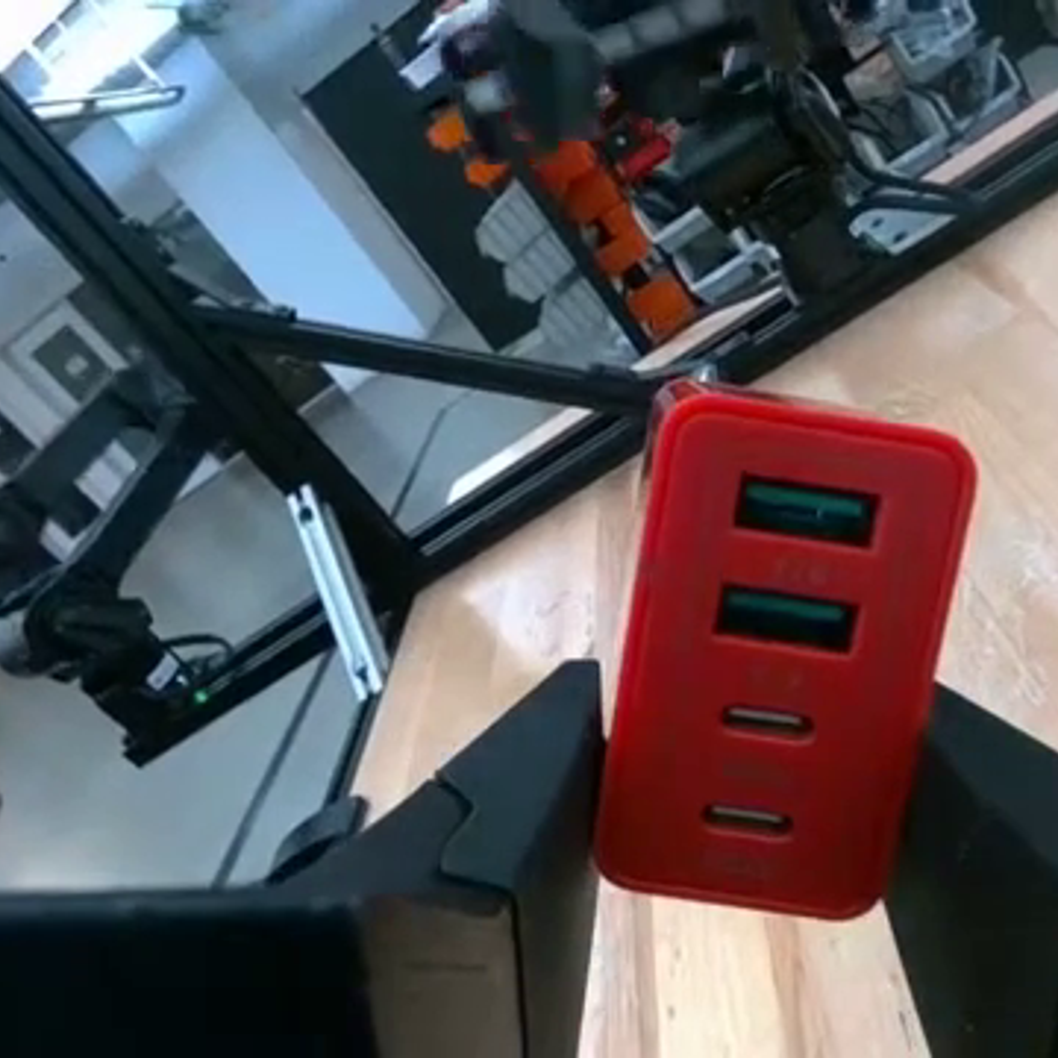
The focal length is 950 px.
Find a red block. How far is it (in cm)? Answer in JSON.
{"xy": [783, 662], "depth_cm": 8.1}
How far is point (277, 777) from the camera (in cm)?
289.8
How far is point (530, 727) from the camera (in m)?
0.085
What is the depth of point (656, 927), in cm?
30.3
